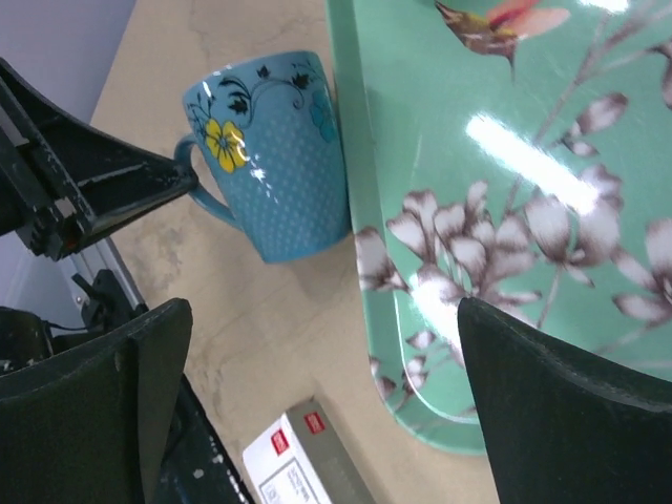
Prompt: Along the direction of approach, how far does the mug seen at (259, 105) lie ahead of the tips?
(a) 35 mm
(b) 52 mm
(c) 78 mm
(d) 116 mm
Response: d

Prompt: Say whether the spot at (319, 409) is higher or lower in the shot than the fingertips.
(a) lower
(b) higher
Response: a

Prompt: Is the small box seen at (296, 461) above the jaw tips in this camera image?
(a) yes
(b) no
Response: b

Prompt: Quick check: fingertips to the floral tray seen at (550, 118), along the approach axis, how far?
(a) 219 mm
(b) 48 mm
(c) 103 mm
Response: c

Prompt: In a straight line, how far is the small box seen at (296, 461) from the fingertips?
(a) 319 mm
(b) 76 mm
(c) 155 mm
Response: c

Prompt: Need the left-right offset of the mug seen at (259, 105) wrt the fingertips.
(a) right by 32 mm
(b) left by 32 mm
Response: b

